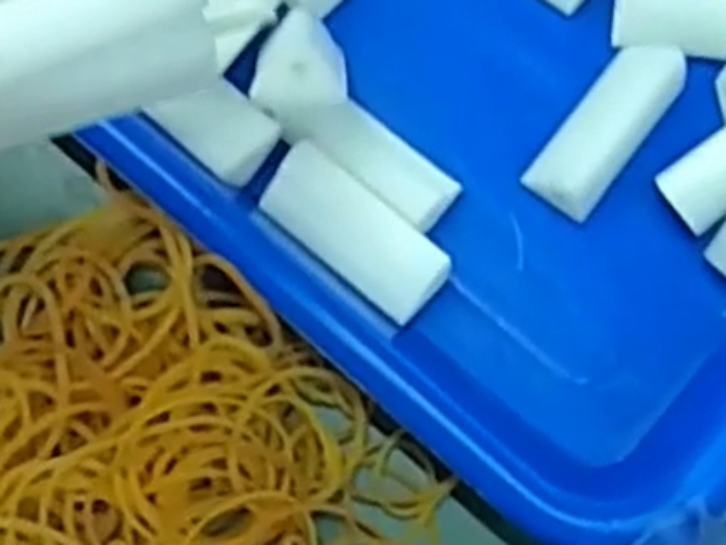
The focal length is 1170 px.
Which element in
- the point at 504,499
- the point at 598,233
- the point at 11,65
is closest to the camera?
the point at 11,65

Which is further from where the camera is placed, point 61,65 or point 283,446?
point 283,446

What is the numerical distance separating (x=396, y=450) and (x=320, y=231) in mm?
55

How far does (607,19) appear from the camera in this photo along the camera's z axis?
0.29 meters

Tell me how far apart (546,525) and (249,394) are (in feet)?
0.23

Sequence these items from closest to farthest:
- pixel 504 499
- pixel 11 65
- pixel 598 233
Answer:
pixel 11 65 < pixel 504 499 < pixel 598 233

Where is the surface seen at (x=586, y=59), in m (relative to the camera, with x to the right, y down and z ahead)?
(0.056, -0.054, 0.294)

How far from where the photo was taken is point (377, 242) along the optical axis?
10.78 inches

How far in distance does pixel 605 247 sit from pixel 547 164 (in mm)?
25

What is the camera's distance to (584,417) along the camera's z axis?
0.27m

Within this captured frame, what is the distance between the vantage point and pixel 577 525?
0.793ft

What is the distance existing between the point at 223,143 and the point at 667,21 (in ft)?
0.38

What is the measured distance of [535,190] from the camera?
0.28m

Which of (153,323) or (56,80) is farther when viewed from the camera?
(153,323)

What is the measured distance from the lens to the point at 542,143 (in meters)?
0.29

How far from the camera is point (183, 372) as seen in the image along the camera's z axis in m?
0.26

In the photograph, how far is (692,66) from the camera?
0.29 metres

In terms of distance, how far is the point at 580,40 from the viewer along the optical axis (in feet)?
0.97

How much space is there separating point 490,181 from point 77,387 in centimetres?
10.8

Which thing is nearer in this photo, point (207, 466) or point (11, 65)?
point (11, 65)

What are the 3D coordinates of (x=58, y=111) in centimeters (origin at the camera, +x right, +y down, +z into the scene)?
(-4.3, -2.3, 17.0)

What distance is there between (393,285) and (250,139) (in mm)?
49

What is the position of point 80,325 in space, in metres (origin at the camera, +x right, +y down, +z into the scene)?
(-0.064, 0.012, 0.273)
